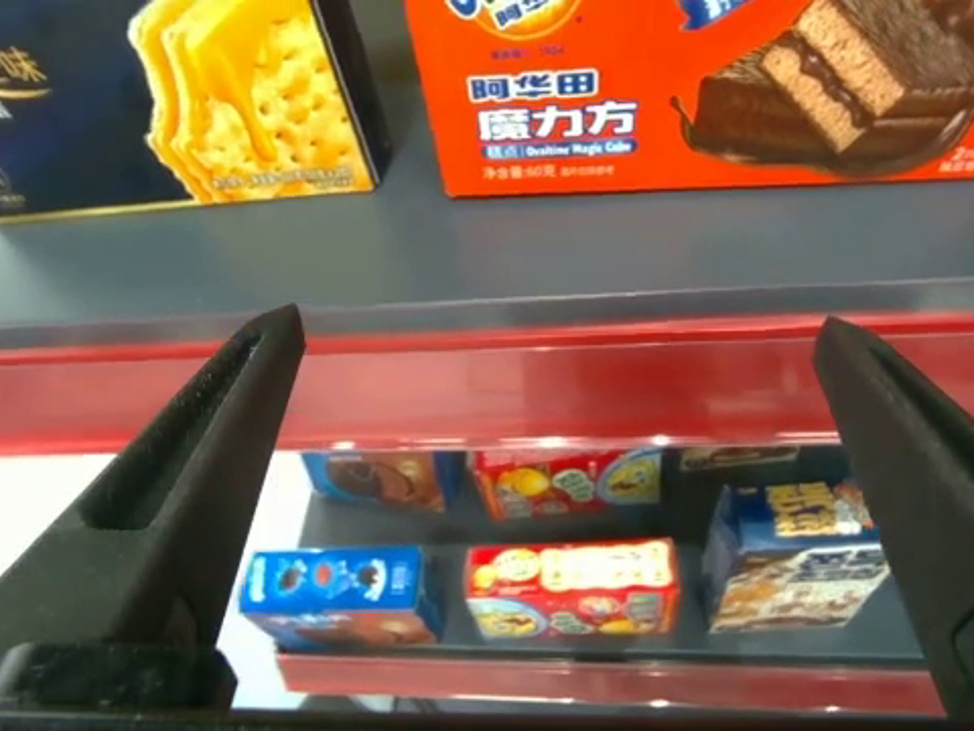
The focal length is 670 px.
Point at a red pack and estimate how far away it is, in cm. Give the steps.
Position in the image: (534, 480)
Opposite edges: (480, 485), (660, 482)
Size in the image = sqrt((660 - 480)**2 + (485 - 482)**2) = 180 px
Physical size ~ 14.9 cm
Distance = focal length * physical size / size in the image = 670 * 14.9 / 180 = 55.5 cm
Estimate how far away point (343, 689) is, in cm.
53.2
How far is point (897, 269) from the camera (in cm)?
19.9
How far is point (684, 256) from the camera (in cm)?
20.9
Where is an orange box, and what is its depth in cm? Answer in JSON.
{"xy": [597, 94], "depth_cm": 20.6}
